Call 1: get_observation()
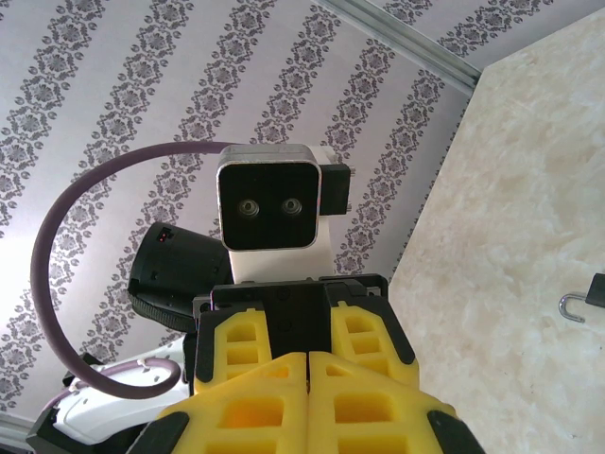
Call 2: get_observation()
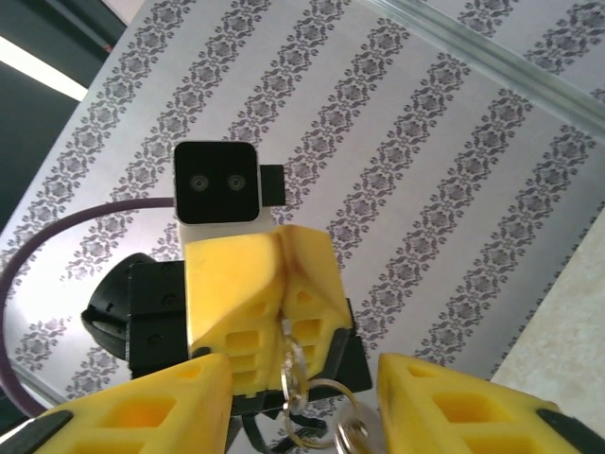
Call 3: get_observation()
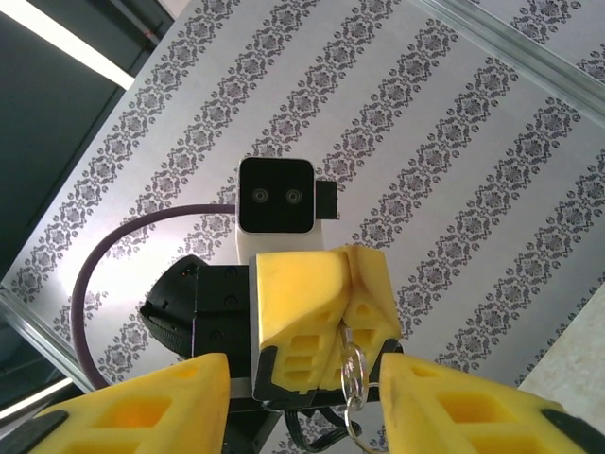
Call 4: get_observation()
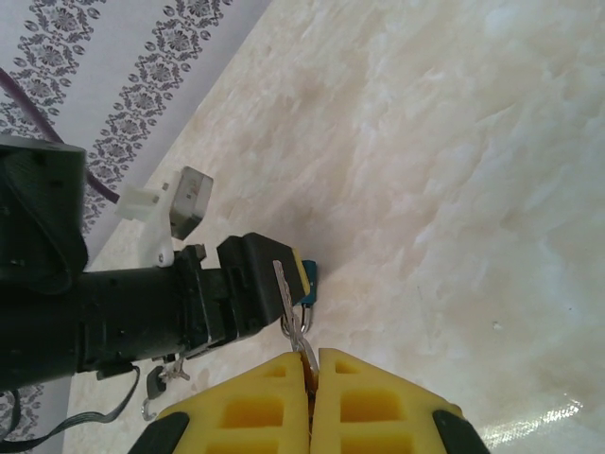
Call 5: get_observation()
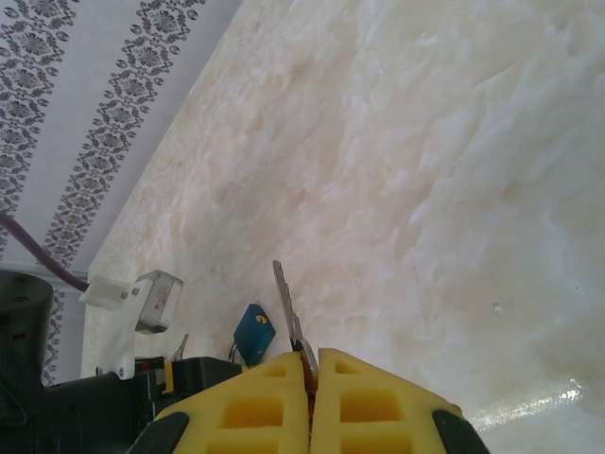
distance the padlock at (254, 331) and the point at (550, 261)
22.0 cm
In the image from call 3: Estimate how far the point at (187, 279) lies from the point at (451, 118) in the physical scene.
63.5 cm
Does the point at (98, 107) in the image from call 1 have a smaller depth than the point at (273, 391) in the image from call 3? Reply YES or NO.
NO
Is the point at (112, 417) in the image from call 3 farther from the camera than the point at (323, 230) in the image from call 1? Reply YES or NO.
NO
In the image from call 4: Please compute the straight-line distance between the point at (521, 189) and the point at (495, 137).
3.8 cm
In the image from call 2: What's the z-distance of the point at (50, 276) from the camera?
76.4 cm
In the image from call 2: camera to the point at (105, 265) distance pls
75.4 cm
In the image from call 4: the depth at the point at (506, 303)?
19.5 cm
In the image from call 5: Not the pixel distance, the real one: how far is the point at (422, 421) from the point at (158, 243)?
55.6 cm
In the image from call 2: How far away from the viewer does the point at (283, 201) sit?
20.7 cm
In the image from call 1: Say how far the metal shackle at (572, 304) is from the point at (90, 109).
80.5 cm
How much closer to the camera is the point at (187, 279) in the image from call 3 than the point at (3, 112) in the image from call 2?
197.6 cm
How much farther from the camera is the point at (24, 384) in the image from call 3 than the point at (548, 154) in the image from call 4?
294.7 cm
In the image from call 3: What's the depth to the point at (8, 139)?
231.6 cm
